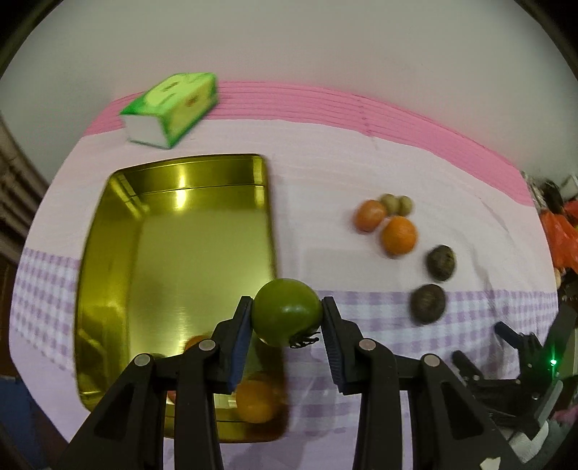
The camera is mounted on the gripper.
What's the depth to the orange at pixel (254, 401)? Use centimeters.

~12.7 centimeters

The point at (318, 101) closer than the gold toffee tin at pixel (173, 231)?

no

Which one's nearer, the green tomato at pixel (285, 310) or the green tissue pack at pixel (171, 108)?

the green tomato

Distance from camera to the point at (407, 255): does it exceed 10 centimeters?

yes

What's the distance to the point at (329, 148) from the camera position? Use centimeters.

~28.6 centimeters

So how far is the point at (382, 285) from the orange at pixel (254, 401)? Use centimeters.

~16.1 centimeters

